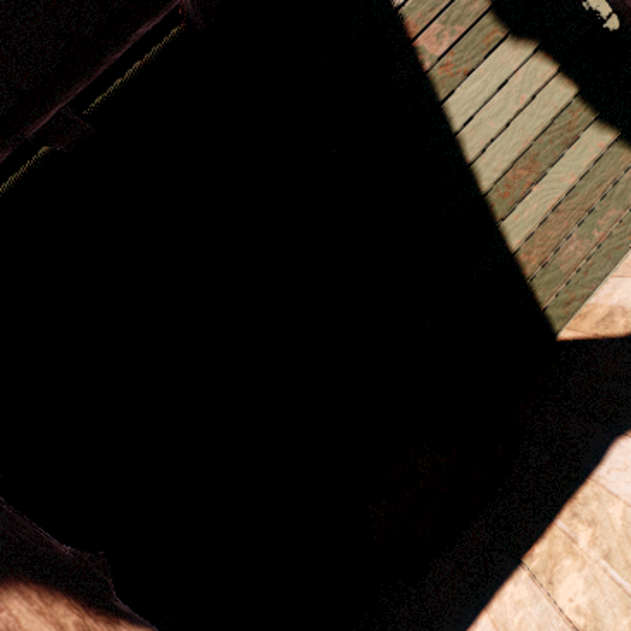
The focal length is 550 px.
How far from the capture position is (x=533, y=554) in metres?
2.46

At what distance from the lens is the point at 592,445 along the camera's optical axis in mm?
2605

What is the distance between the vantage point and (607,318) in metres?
3.28

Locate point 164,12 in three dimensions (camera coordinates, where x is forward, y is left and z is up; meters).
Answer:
(1.57, 0.42, 0.87)

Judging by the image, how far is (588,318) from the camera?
3.48m

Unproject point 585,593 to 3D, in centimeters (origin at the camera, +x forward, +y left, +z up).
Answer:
(208, -104, -105)

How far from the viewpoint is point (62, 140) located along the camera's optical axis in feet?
8.85

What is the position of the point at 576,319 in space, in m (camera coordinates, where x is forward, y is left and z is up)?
(3.60, -1.82, -0.02)

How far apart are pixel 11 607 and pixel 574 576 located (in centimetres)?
192

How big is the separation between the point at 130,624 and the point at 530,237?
3.04 m

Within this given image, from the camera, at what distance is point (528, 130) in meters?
3.53

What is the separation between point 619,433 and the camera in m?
2.49

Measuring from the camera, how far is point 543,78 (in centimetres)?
350

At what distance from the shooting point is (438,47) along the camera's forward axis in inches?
136
